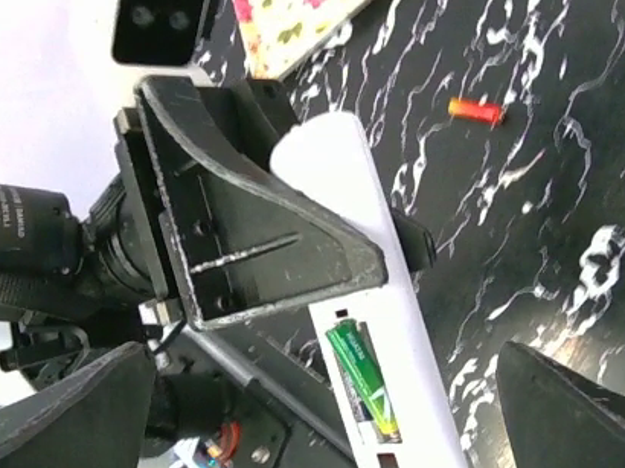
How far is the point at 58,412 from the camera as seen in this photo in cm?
9.8

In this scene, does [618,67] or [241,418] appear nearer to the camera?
[618,67]

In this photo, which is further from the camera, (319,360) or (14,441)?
(319,360)

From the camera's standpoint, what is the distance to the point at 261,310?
0.22 metres

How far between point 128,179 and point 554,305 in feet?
0.91

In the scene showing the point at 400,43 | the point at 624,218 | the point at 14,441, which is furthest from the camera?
the point at 400,43

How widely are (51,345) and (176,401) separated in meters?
0.22

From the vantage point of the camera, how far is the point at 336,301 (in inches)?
8.45

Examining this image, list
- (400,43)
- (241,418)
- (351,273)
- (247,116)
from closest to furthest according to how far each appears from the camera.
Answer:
(351,273), (247,116), (400,43), (241,418)

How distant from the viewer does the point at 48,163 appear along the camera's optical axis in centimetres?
69.3

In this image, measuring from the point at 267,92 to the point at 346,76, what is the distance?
0.934 feet

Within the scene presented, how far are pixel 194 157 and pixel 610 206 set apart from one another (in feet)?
0.89

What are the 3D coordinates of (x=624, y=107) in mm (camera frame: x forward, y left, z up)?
(372, -195, 79)

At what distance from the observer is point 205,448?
0.60 meters

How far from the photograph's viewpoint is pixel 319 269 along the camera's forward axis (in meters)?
0.20

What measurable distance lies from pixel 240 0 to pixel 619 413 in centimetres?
63.3

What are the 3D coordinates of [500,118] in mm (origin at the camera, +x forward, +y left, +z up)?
(424, -133, 81)

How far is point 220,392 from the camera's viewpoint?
565 millimetres

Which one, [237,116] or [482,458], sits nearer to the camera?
[237,116]

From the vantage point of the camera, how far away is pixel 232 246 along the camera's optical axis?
9.18 inches

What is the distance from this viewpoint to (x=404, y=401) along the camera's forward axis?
7.89 inches

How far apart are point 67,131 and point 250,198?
0.55 metres

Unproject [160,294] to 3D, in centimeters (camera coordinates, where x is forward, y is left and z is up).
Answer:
(24.0, 6.1, -2.5)
